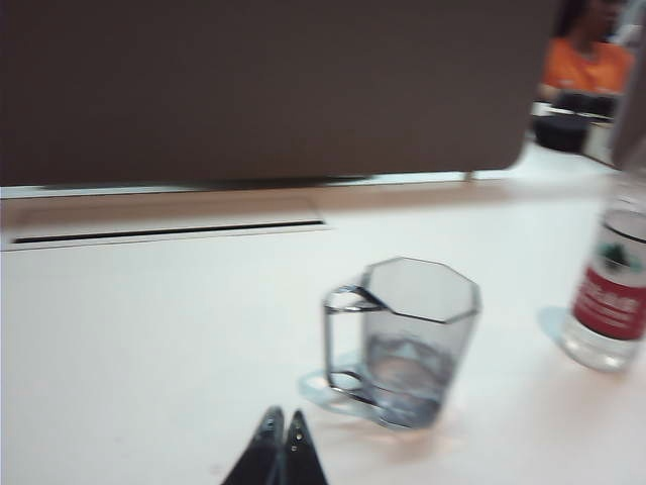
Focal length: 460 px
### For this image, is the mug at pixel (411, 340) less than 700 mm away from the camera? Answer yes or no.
yes

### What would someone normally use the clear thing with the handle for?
Drinking beverages

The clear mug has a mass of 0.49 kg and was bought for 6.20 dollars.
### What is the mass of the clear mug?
0.49 kg

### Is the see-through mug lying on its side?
No, it's upright.

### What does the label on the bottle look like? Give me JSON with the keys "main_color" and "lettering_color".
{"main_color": "red", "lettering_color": "white"}

